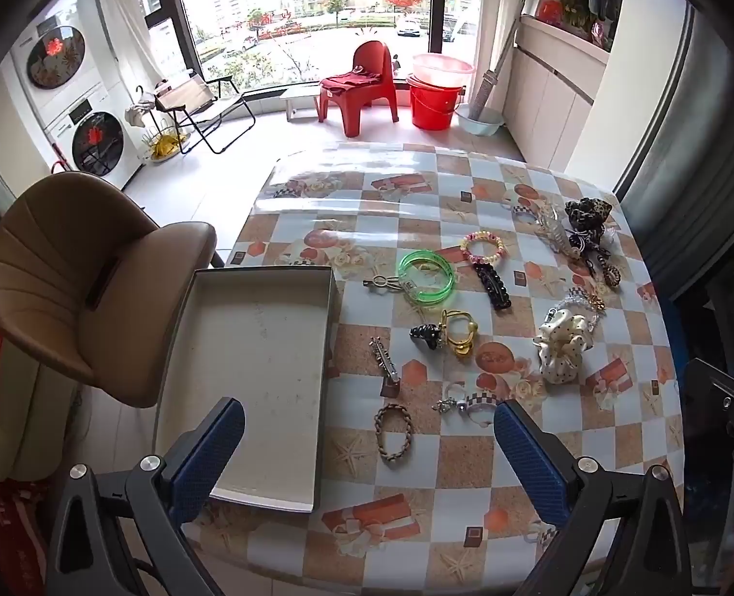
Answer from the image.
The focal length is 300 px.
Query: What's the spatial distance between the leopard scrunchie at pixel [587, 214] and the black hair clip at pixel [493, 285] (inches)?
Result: I'd say 10.4 in.
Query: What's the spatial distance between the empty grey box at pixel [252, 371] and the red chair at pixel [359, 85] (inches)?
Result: I'd say 65.0 in.
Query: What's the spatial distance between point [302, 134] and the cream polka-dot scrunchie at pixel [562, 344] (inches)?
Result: I'd say 72.7 in.
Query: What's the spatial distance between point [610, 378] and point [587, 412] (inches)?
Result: I'd say 2.9 in.
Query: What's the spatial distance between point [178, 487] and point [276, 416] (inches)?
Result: I'd say 10.8 in.
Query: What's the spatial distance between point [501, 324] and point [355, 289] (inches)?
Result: I'd say 7.9 in.
